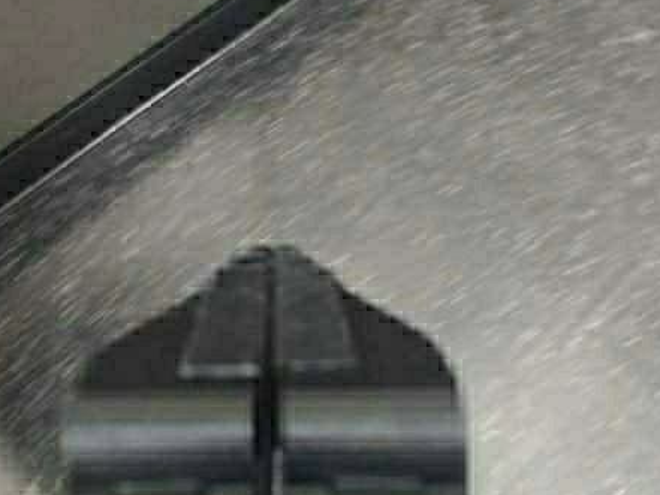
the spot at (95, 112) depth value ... 4.7 feet
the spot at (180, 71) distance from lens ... 5.0 feet
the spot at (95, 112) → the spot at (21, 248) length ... 0.8 feet
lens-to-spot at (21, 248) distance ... 4.6 feet
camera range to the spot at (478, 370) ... 4.3 feet
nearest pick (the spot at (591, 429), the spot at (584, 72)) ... the spot at (591, 429)
